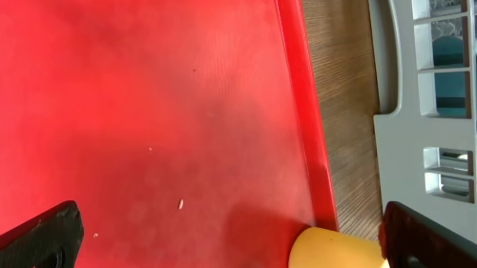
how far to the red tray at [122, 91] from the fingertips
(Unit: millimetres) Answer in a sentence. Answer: The distance separating the red tray at [122, 91] from the fingertips is 119 mm.
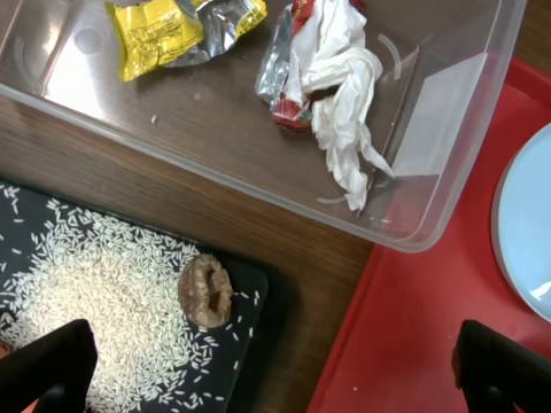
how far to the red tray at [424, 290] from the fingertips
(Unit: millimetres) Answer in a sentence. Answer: The distance separating the red tray at [424, 290] from the fingertips is 247 mm.
